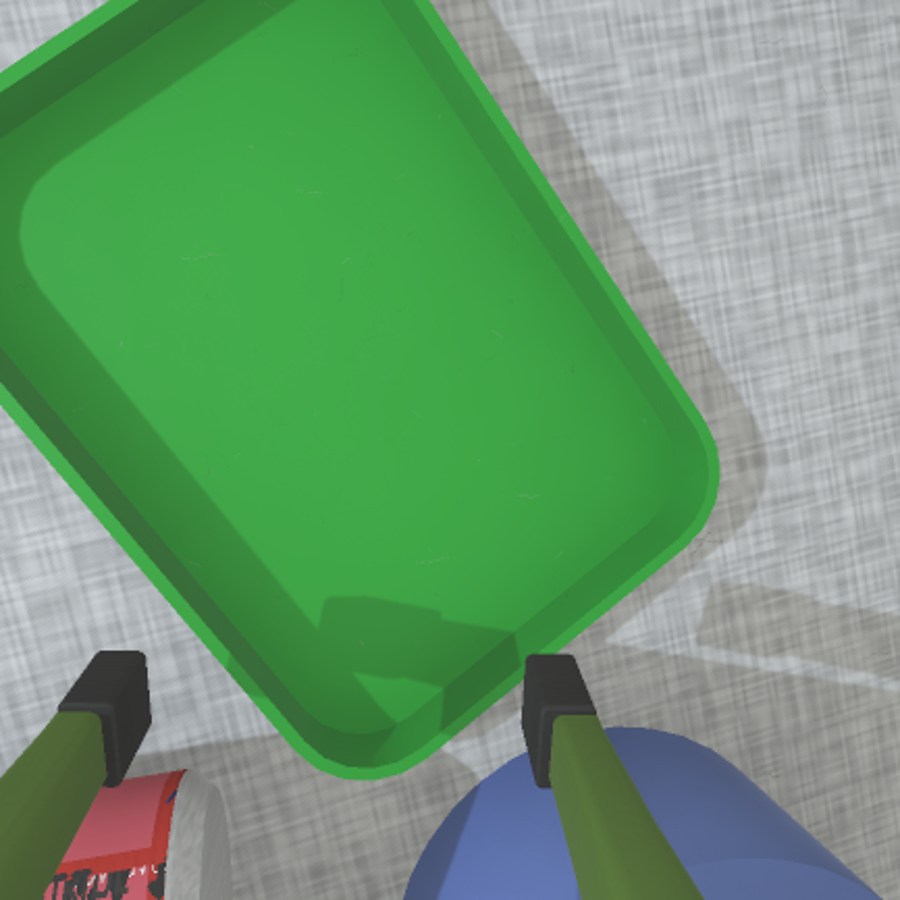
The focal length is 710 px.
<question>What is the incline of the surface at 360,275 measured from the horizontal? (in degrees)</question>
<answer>0</answer>
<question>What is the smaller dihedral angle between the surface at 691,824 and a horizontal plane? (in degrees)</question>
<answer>90</answer>
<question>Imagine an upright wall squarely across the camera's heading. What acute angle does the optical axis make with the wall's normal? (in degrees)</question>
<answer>76</answer>
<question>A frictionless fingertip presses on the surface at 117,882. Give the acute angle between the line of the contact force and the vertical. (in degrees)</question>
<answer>53</answer>
